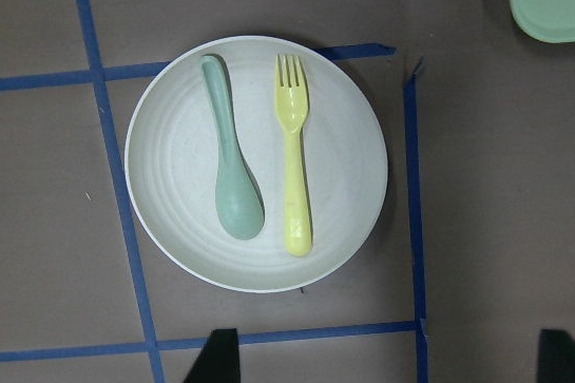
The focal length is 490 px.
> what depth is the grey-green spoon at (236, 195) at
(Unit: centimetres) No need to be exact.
37 centimetres
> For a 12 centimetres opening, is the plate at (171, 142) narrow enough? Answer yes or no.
no
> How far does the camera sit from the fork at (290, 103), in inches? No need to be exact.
14 inches
